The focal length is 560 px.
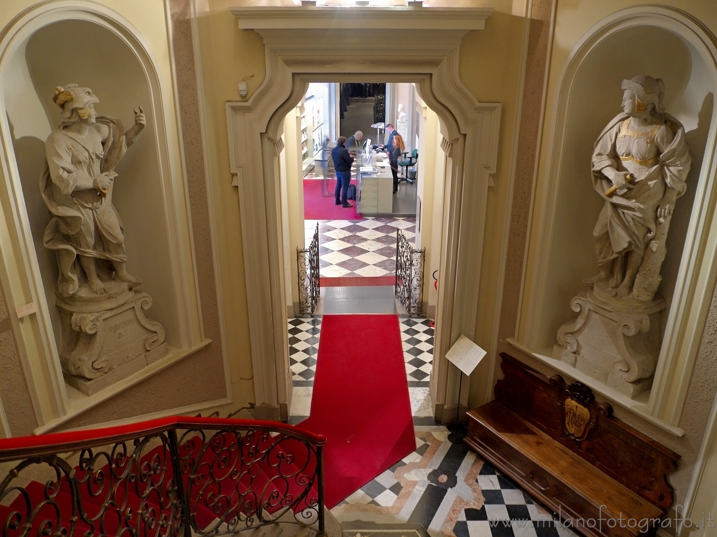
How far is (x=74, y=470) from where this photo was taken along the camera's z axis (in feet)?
7.92

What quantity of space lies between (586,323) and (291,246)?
4.54m

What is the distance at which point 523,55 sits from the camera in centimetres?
466

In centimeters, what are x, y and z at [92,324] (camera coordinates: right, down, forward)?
(-211, 45, 446)

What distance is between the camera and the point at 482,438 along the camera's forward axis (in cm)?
550

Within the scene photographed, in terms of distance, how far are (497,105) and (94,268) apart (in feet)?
11.9

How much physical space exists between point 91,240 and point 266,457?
2142 mm

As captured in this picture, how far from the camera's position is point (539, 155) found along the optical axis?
4715mm

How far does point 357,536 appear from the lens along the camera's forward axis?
4.66 meters

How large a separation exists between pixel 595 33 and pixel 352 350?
4811mm

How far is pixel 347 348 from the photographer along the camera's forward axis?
24.9 feet

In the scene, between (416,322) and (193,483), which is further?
(416,322)

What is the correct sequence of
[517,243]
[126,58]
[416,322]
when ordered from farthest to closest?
1. [416,322]
2. [517,243]
3. [126,58]

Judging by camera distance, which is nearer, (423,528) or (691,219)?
(691,219)

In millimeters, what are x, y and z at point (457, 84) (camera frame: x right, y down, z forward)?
(835, -1560, 4762)

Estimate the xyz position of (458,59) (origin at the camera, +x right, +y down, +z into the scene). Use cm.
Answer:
(84, -176, 472)

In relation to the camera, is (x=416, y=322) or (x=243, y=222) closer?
(x=243, y=222)

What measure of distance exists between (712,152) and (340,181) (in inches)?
427

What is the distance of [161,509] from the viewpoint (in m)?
3.10

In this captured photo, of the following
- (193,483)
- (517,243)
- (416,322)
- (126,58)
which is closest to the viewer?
(193,483)

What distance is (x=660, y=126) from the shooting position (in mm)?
3953

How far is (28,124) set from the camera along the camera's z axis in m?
4.20

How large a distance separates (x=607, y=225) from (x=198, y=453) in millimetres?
3870
